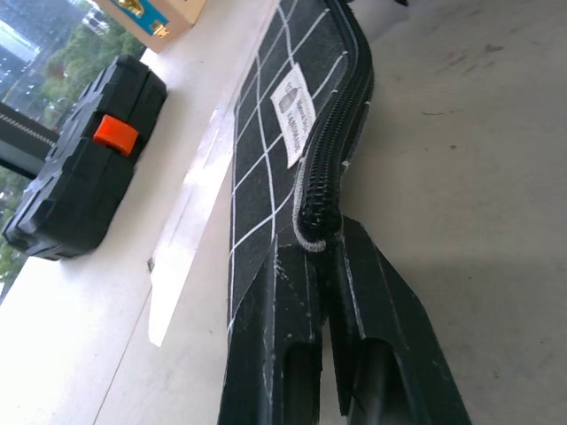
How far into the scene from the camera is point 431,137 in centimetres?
14.1

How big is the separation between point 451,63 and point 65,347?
0.336 m

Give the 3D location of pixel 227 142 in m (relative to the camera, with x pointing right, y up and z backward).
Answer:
(-0.040, 0.053, -0.260)

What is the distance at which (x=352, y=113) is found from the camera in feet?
0.322

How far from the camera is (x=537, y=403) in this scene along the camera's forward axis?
0.085 m

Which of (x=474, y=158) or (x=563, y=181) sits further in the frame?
(x=474, y=158)

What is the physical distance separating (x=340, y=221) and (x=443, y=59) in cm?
12.3

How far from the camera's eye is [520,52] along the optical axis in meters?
0.132

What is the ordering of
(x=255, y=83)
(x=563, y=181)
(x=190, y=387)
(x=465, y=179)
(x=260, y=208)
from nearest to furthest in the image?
1. (x=563, y=181)
2. (x=465, y=179)
3. (x=260, y=208)
4. (x=190, y=387)
5. (x=255, y=83)

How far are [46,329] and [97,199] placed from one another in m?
0.137

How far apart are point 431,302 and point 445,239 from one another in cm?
2.2

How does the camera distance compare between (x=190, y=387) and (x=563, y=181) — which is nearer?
(x=563, y=181)

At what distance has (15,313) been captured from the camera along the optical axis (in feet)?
1.401

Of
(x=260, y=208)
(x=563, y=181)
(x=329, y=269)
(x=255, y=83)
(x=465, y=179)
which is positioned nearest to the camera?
(x=329, y=269)

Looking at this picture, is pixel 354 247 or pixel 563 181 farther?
pixel 563 181

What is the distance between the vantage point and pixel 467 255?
0.366 feet

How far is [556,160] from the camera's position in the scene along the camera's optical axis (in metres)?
0.106

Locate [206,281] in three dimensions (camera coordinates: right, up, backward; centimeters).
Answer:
(-4.2, -3.8, -19.7)

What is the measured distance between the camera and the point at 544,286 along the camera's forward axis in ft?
0.311

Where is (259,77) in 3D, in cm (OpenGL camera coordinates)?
(-1.3, 7.9, -20.1)

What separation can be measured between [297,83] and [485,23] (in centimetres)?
8.6

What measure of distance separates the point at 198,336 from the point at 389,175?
12.3 centimetres

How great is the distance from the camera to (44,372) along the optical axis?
11.38 inches
